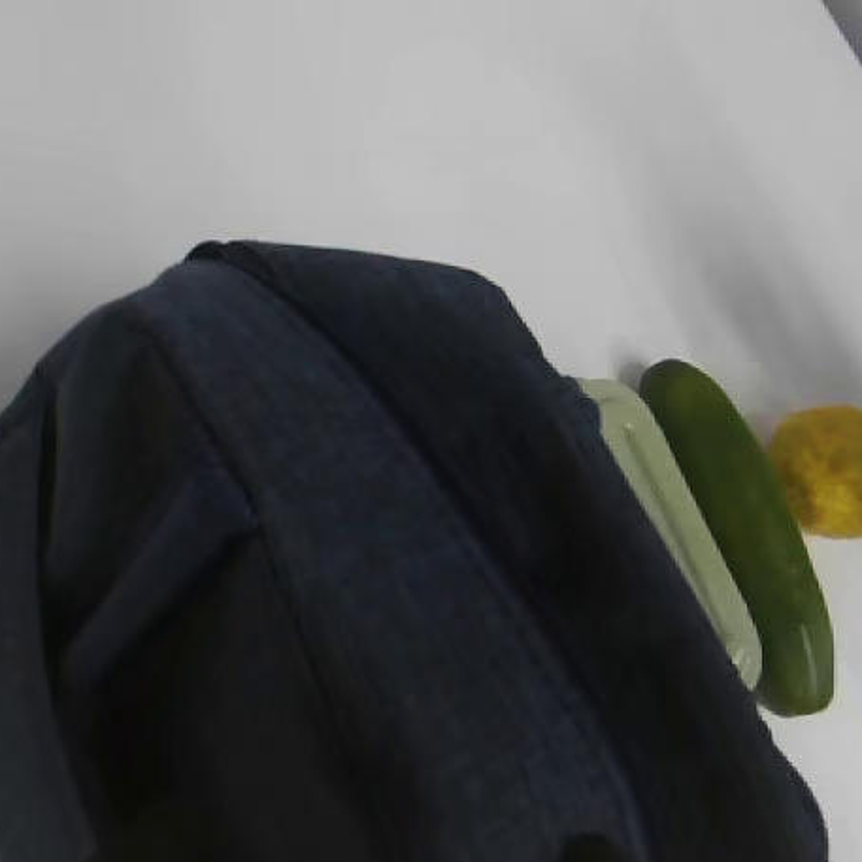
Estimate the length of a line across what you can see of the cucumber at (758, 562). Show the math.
Actual size ~ 15.6 cm
Edges: (682, 362), (815, 711)
Size in pixels = sqrt((815 - 682)**2 + (711 - 362)**2) = 373 px
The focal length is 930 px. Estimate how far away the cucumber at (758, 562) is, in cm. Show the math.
Distance = focal length * actual size / size in pixels = 930 * 15.6 / 373 = 38.9 cm
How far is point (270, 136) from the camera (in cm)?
41.5
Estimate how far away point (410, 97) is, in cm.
46.4
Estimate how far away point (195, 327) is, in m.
0.184
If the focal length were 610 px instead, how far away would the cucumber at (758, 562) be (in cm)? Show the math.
Distance = focal length * actual size / size in pixels = 610 * 15.6 / 373 = 25.5 cm
